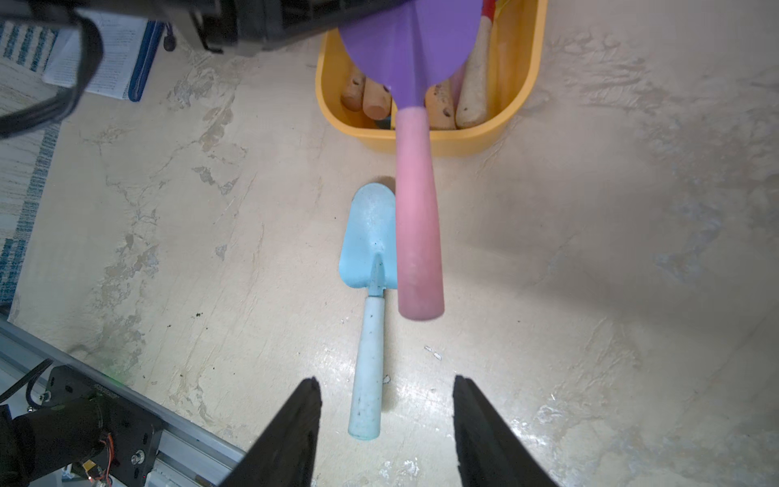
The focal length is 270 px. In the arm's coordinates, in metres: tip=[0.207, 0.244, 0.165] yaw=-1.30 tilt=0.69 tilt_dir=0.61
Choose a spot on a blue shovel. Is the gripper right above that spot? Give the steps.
Blue shovel: pixel (369, 256)
Going straight down, the gripper lands at: (433, 336)
Error right in the image ≈ -0.057 m
Error up in the image ≈ 0.067 m
Image right, in the arm's axes = (cos(yaw), sin(yaw)) = (cos(-1.30), sin(-1.30)) = (0.267, -0.964)
Image up, in the arm's axes = (-sin(yaw), cos(yaw)) = (0.964, 0.267)
Move = error right × image right + error up × image up = -0.057 × (0.267, -0.964) + 0.067 × (0.964, 0.267) = (0.049, 0.073) m
New position = tip + move = (0.207, 0.244) + (0.049, 0.073) = (0.256, 0.317) m
Distance to move = √(0.049² + 0.073²) = 0.088 m
Lined up (within 0.02 m)? 0.088 ≥ 0.02, so no
